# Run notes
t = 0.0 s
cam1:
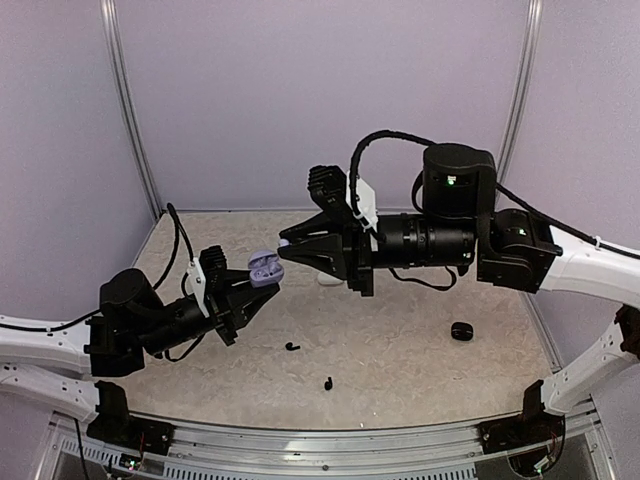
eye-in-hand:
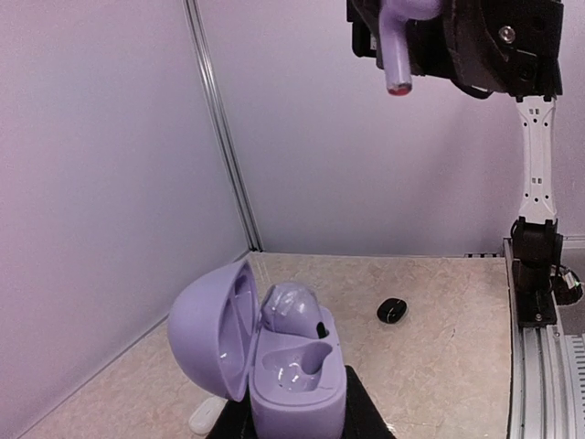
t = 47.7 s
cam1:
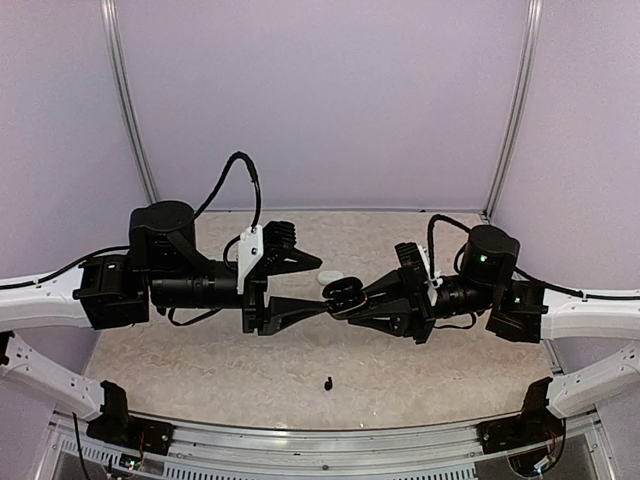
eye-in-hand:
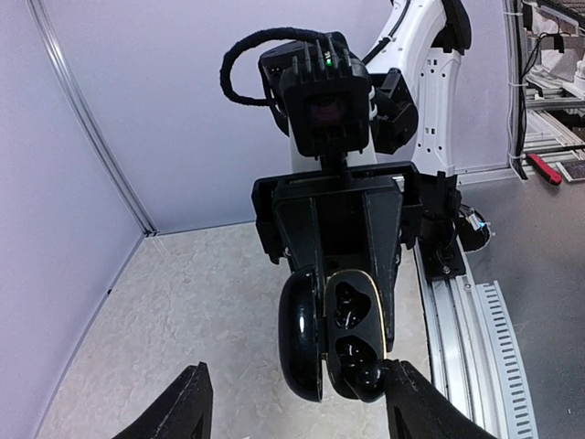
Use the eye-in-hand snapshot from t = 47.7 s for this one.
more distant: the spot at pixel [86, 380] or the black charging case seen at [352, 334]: The spot at pixel [86, 380]
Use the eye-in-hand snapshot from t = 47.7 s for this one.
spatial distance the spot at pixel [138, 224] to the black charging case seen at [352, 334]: 0.930 meters
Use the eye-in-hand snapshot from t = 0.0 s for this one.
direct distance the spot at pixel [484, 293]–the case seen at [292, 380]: 0.579 meters
